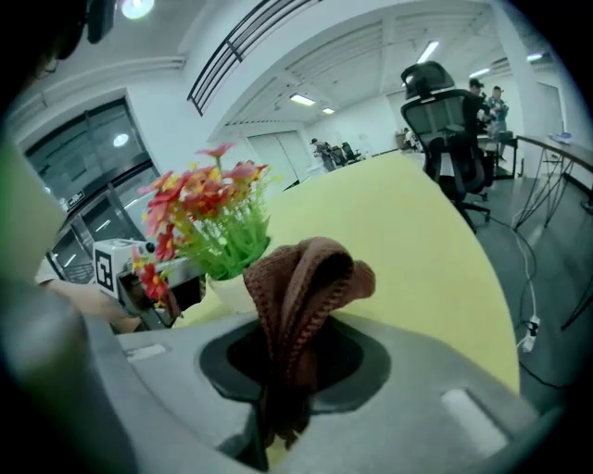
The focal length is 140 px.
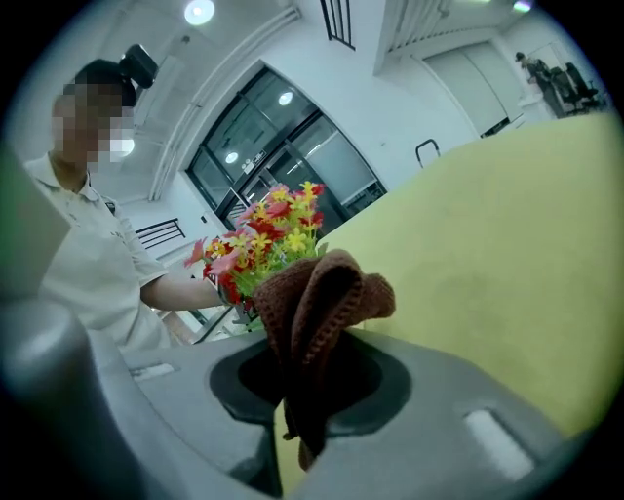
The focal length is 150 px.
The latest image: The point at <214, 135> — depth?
That's 9.3 ft.
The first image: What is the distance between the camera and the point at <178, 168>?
That's 6.5 ft.
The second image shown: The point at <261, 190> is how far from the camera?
10.2 ft.
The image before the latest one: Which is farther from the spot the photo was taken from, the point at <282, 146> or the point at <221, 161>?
The point at <282, 146> lies farther out.
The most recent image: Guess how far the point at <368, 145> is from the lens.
Close to 7.0 ft.
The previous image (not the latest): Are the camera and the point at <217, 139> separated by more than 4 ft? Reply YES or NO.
YES
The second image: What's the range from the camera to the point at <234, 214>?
The depth is 11.5 ft.
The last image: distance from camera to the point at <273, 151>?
Roughly 8.8 ft.
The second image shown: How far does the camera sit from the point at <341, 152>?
I'd say 8.4 ft.
